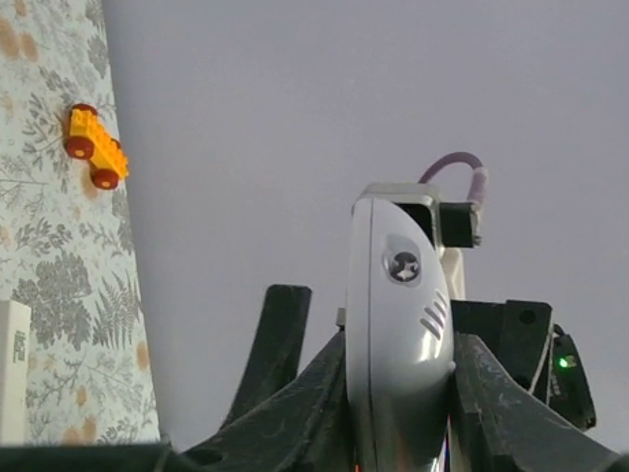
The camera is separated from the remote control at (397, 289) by 4.3 in.
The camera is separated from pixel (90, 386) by 27.0 in.
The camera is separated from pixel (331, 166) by 34.3 in.
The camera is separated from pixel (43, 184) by 25.8 in.
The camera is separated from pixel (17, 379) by 20.2 in.
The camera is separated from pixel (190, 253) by 34.9 in.
